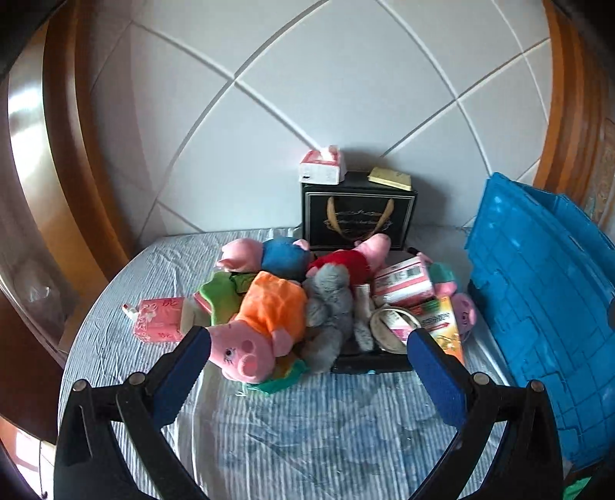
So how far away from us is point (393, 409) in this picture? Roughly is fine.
Point (393, 409) sits about 31 centimetres away.
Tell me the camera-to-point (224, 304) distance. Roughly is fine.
That's 37 centimetres.
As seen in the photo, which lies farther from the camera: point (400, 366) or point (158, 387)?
It's point (400, 366).
